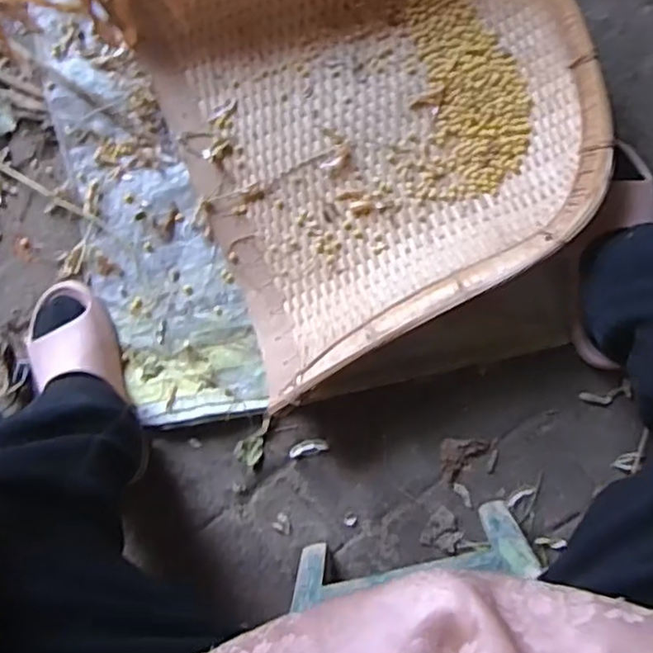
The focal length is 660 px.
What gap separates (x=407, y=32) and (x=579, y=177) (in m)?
0.25

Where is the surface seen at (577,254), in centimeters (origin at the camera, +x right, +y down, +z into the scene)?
(26.8, -7.9, 70.7)

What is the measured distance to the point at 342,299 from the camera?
0.73m

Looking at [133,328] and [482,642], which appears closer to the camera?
[482,642]

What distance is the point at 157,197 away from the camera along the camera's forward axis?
754mm

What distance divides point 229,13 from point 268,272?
28.8cm

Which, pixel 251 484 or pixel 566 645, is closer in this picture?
pixel 566 645

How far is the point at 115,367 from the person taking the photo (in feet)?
2.55

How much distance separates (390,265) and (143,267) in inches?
11.40

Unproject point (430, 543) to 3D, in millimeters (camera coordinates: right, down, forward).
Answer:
(119, 247, 782)

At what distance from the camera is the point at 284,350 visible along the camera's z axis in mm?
732

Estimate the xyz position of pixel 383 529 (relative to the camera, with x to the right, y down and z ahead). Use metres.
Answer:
(0.066, 0.234, 0.792)

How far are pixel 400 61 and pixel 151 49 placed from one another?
279 mm

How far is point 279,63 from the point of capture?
2.349 feet

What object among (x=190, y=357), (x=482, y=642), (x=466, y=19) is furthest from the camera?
(x=190, y=357)

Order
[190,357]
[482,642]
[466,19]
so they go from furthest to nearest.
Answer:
1. [190,357]
2. [466,19]
3. [482,642]

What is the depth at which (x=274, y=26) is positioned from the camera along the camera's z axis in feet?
2.32

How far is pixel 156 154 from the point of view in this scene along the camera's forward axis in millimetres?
754

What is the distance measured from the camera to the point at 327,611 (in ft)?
1.06

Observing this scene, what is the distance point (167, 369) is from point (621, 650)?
607 millimetres

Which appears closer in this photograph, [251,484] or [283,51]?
[283,51]

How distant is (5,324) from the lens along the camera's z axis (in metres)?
0.79

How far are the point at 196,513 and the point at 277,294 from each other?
0.28m
